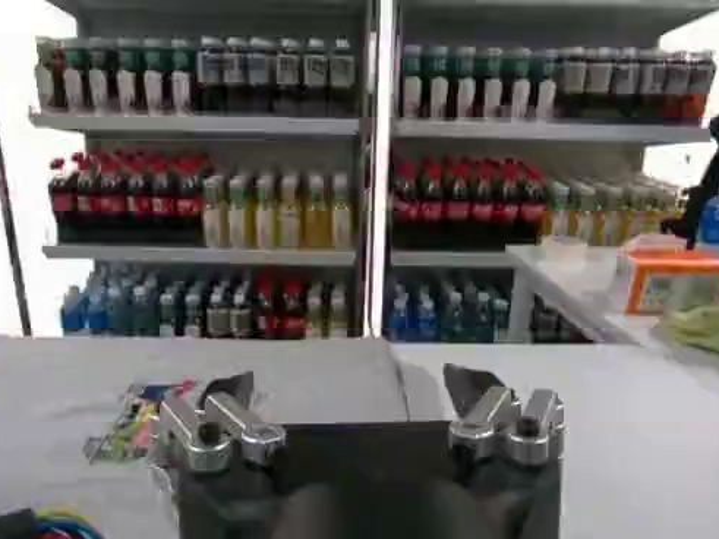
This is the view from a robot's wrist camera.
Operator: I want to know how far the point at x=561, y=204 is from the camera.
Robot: 4.5 ft
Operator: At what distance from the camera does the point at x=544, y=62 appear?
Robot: 4.3 ft
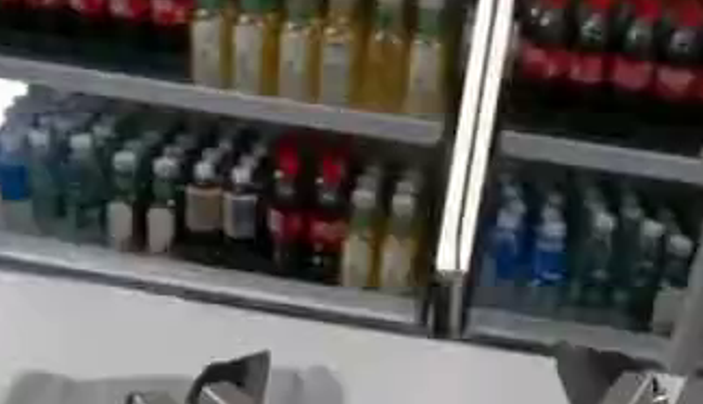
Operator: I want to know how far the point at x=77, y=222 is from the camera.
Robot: 4.4 ft
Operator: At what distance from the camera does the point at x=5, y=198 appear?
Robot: 4.4 ft
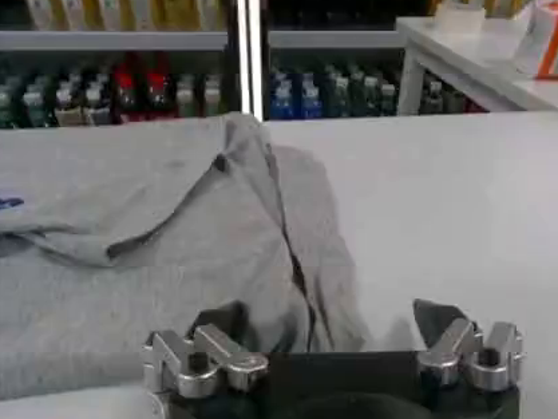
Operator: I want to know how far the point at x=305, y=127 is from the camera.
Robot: 1.4 ft
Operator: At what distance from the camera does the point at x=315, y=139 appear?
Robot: 1.3 ft
